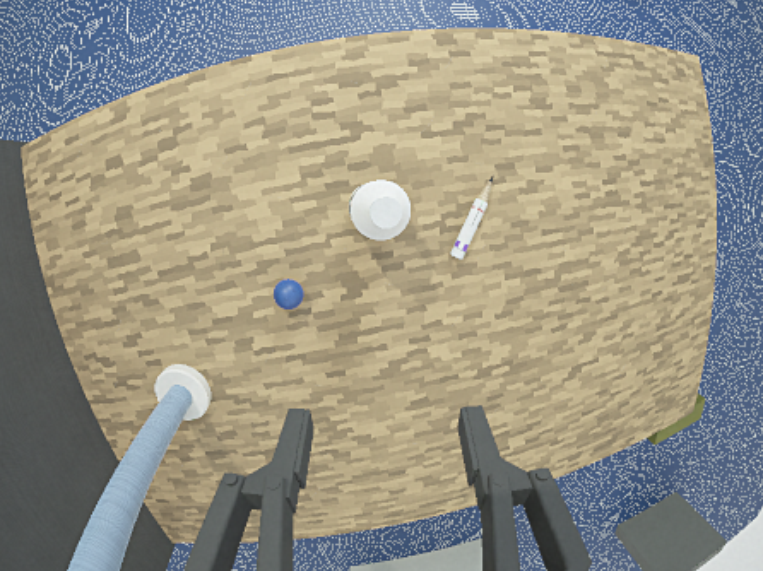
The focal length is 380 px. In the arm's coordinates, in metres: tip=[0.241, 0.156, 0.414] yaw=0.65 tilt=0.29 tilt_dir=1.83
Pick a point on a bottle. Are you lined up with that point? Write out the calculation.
Bottle: at (380, 209)
Spot straight below the gripper: (351, 257)
Gap right in the picture: about 0.025 m
Gap up in the picture: about 0.069 m
Picture right, in the arm's axes = (cos(yaw), sin(yaw)) = (cos(0.65), sin(0.65)) = (0.796, 0.605)
Picture up, in the arm's axes = (-sin(yaw), cos(yaw)) = (-0.605, 0.796)
Move = gap right * picture right + gap up * picture up = 0.025 * (0.796, 0.605) + 0.069 * (-0.605, 0.796) = (-0.022, 0.070) m
Goal = tip + move = (0.241, 0.156) + (-0.022, 0.070) = (0.219, 0.226) m
Length of the move = sqrt((-0.022)^2 + 0.070^2) = 0.073 m
Lined up (within 0.02 m)? 0.073 >= 0.02, so no
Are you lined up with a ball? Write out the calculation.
Ball: at (288, 294)
Spot straight below the gripper: (351, 257)
Gap right in the picture: about -0.081 m
Gap up in the picture: about -0.037 m
Picture right, in the arm's axes = (cos(yaw), sin(yaw)) = (cos(0.65), sin(0.65)) = (0.796, 0.605)
Picture up, in the arm's axes = (-sin(yaw), cos(yaw)) = (-0.605, 0.796)
Move = gap right * picture right + gap up * picture up = -0.081 * (0.796, 0.605) + (-0.037) * (-0.605, 0.796) = (-0.042, -0.078) m
Goal = tip + move = (0.241, 0.156) + (-0.042, -0.078) = (0.199, 0.078) m
Length of the move = sqrt((-0.042)^2 + (-0.078)^2) = 0.089 m
Lined up (within 0.02 m)? 0.089 >= 0.02, so no
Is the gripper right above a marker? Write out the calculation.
Marker: at (471, 223)
Spot straight below the gripper: (351, 257)
Gap right in the picture: about 0.159 m
Gap up in the picture: about 0.044 m
Picture right, in the arm's axes = (cos(yaw), sin(yaw)) = (cos(0.65), sin(0.65)) = (0.796, 0.605)
Picture up, in the arm's axes = (-sin(yaw), cos(yaw)) = (-0.605, 0.796)
Move = gap right * picture right + gap up * picture up = 0.159 * (0.796, 0.605) + 0.044 * (-0.605, 0.796) = (0.100, 0.131) m
Goal = tip + move = (0.241, 0.156) + (0.100, 0.131) = (0.341, 0.287) m
Length of the move = sqrt(0.100^2 + 0.131^2) = 0.165 m
Lined up (within 0.02 m)? 0.165 >= 0.02, so no
